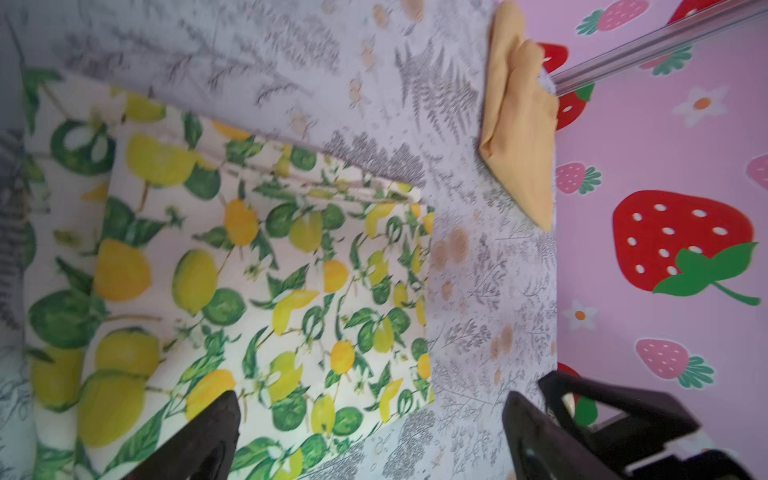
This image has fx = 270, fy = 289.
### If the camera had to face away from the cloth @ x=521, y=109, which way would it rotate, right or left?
left

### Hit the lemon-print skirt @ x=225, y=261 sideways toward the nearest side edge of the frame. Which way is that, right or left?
left

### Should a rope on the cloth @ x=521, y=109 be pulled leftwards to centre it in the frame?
yes

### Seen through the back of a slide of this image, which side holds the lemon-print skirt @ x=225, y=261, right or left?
right

